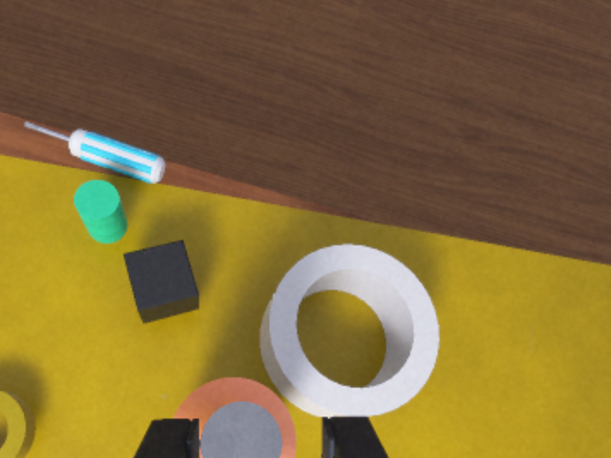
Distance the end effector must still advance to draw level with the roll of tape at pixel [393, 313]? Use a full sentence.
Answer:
Looking down the gripper's axis, the fingertips are behind the roll of tape at pixel [393, 313] by 18.1 centimetres.
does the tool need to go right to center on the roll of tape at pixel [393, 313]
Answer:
yes
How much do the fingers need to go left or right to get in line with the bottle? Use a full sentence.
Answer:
Measured left/right from the fingertips, the bottle sits 0.8 centimetres left.
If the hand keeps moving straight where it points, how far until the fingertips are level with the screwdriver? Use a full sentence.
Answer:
The approach depth from the fingertips to the screwdriver is about 21.4 centimetres.
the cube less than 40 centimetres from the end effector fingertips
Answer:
yes
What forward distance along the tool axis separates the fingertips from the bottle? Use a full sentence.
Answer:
The bottle lies ahead of the gripper tips, along the gripper axis, by 2.1 centimetres.
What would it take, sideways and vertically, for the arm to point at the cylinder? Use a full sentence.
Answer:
The horizontal and vertical correction to target the cylinder is 9.9 centimetres left and 6.9 centimetres up.
